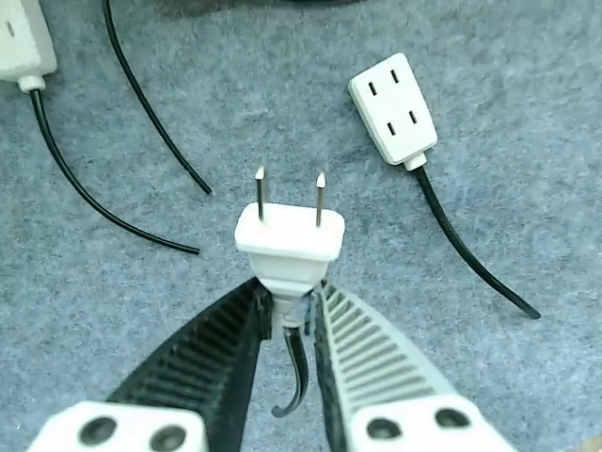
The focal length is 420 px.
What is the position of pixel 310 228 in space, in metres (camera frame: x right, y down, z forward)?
(0.003, 0.000, 0.111)

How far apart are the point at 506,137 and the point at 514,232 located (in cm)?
5.4

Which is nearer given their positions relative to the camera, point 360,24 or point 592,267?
point 360,24

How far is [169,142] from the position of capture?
0.758 ft

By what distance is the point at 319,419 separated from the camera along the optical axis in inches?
10.59

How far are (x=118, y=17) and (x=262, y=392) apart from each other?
226 mm

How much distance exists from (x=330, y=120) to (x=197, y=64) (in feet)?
0.250

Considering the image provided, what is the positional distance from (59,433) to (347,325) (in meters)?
0.065

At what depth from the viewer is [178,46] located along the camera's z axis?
222 millimetres

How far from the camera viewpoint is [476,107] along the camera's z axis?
230 mm

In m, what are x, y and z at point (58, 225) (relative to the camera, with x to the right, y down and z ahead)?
(-0.137, -0.001, 0.242)

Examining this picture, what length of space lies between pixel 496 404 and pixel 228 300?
0.230 m

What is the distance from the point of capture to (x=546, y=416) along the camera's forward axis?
0.271 meters

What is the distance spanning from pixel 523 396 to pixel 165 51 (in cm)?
29.3

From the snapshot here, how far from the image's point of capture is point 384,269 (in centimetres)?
24.9

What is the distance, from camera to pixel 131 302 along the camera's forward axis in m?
0.252

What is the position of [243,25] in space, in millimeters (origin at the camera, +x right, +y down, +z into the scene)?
(-30, -103, 220)

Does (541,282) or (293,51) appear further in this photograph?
(541,282)

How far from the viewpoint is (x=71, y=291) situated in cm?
25.0

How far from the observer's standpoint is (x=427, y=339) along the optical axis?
0.259 metres

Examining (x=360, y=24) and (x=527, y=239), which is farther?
(x=527, y=239)
